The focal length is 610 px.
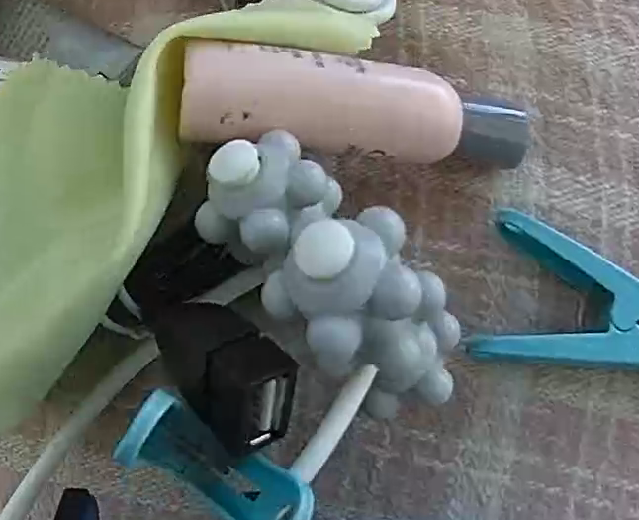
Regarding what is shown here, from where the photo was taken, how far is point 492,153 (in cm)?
12.6

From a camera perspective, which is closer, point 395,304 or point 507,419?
point 395,304

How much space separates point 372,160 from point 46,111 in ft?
0.232

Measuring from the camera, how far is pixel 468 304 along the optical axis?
124mm

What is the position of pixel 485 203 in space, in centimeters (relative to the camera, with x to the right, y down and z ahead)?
(3.6, -1.3, 12.9)

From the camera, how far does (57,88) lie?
0.117m

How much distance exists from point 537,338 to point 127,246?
7.6cm

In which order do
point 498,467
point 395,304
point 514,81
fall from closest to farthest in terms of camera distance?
point 395,304
point 498,467
point 514,81

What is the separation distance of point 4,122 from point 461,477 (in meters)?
0.120

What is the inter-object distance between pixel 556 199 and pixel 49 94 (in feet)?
0.361

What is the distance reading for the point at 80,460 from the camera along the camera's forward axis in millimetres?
129

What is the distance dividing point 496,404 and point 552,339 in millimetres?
18

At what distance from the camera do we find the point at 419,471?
117mm

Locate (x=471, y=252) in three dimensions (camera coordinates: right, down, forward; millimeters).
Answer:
(32, -2, 127)

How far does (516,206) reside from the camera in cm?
12.8

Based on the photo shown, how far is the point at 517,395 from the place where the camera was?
11.7cm

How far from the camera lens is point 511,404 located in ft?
0.385

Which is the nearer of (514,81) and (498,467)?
(498,467)

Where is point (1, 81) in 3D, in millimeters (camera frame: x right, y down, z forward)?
(-73, -45, 127)

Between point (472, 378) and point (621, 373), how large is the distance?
33 mm

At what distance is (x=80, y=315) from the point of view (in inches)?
3.90

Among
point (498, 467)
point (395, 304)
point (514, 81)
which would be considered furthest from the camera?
point (514, 81)

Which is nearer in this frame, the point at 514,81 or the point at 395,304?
the point at 395,304
